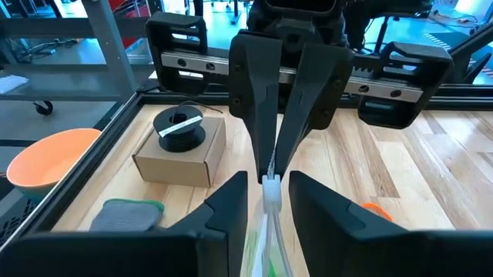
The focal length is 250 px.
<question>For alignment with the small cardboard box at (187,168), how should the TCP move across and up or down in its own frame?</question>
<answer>Left by 3.6 in, down by 3.7 in.</answer>
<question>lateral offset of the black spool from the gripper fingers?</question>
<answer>Left by 3.8 in.</answer>
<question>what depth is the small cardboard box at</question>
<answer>13.2 in.</answer>
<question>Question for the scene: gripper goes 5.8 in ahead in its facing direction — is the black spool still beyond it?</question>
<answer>Yes.</answer>
